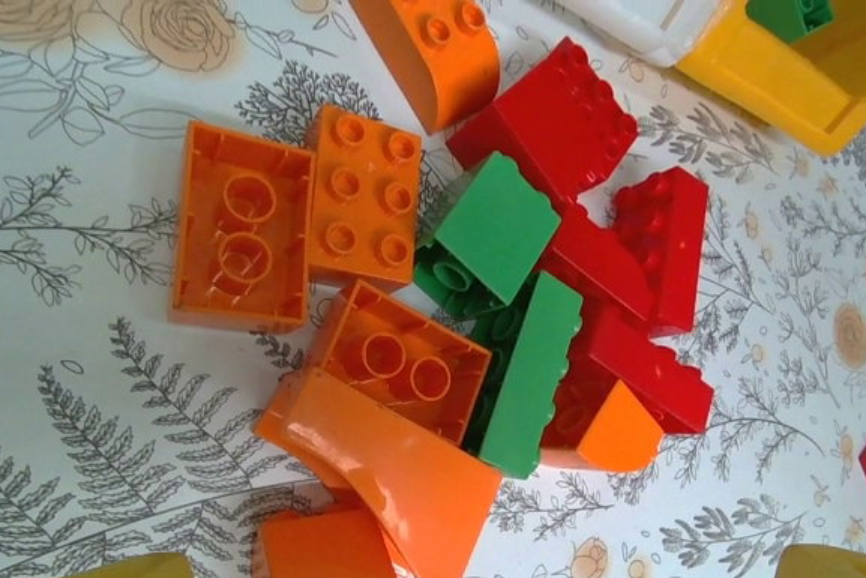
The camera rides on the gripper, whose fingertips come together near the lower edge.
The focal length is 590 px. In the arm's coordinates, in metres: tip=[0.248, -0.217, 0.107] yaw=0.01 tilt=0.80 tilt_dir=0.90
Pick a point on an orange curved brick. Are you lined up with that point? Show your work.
Orange curved brick: pixel (436, 44)
Spot straight below the gripper: (330, 525)
Offset right in the picture ≈ 0.028 m
Offset up in the picture ≈ 0.148 m
Picture right, in the arm's axes = (cos(yaw), sin(yaw)) = (cos(0.01), sin(0.01)) = (1.000, 0.010)
Picture up, in the arm's axes = (-sin(yaw), cos(yaw)) = (-0.010, 1.000)
Move = offset right · picture right + offset up · picture up = 0.028 · (1.000, 0.010) + 0.148 · (-0.010, 1.000) = (0.027, 0.148) m
Goal = tip + move = (0.248, -0.217) + (0.027, 0.148) = (0.275, -0.069) m
Distance to move = √(0.027² + 0.148²) = 0.150 m
Lined up (within 0.02 m)? 0.150 ≥ 0.02, so no
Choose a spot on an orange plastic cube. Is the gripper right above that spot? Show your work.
Orange plastic cube: pixel (369, 161)
Spot straight below the gripper: (330, 525)
Offset right in the picture ≈ 0.008 m
Offset up in the picture ≈ 0.104 m
Picture right, in the arm's axes = (cos(yaw), sin(yaw)) = (cos(0.01), sin(0.01)) = (1.000, 0.010)
Picture up, in the arm's axes = (-sin(yaw), cos(yaw)) = (-0.010, 1.000)
Move = offset right · picture right + offset up · picture up = 0.008 · (1.000, 0.010) + 0.104 · (-0.010, 1.000) = (0.007, 0.104) m
Goal = tip + move = (0.248, -0.217) + (0.007, 0.104) = (0.255, -0.113) m
Distance to move = √(0.007² + 0.104²) = 0.104 m
Lined up (within 0.02 m)? 0.104 ≥ 0.02, so no
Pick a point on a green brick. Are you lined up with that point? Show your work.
Green brick: pixel (493, 224)
Spot straight below the gripper: (330, 525)
Offset right in the picture ≈ 0.043 m
Offset up in the picture ≈ 0.088 m
Picture right, in the arm's axes = (cos(yaw), sin(yaw)) = (cos(0.01), sin(0.01)) = (1.000, 0.010)
Picture up, in the arm's axes = (-sin(yaw), cos(yaw)) = (-0.010, 1.000)
Move = offset right · picture right + offset up · picture up = 0.043 · (1.000, 0.010) + 0.088 · (-0.010, 1.000) = (0.042, 0.088) m
Goal = tip + move = (0.248, -0.217) + (0.042, 0.088) = (0.290, -0.129) m
Distance to move = √(0.042² + 0.088²) = 0.098 m
Lined up (within 0.02 m)? 0.098 ≥ 0.02, so no
